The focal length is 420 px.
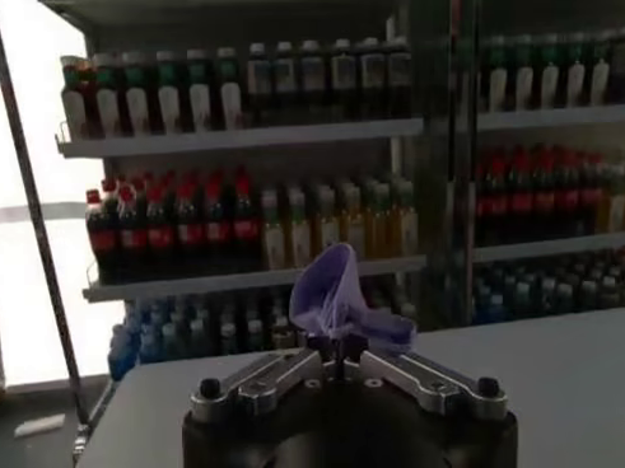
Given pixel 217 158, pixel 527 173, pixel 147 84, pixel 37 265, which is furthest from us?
pixel 37 265

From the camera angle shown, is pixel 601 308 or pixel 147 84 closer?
pixel 147 84

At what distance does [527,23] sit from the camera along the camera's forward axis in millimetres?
1395

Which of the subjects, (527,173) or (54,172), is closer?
(527,173)

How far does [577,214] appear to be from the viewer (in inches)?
47.50

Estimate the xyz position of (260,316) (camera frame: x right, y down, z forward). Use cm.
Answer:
(-15.1, 23.8, 121.4)

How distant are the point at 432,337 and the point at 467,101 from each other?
59.5 cm

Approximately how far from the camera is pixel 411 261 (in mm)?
1126

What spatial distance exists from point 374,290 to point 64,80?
0.994m

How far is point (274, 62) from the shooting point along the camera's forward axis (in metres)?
1.037

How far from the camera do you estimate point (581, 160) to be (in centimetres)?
119.5

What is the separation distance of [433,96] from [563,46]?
1.394ft

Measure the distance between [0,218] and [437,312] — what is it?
1626mm

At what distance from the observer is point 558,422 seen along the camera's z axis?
0.418m

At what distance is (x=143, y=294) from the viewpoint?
3.486ft

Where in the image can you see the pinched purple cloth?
[335,305]

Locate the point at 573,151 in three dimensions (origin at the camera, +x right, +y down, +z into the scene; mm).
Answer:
(799, -251, 1287)

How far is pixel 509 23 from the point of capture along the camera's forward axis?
1.378 m
